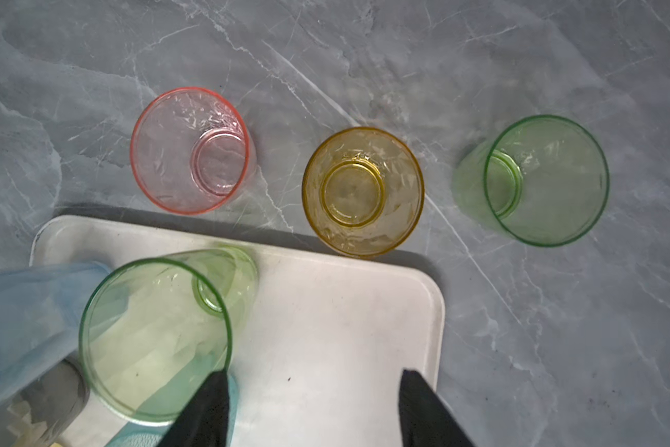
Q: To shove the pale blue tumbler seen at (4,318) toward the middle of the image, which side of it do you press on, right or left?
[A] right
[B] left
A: B
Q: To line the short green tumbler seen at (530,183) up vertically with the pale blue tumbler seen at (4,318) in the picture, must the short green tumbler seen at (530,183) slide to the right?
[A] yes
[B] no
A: B
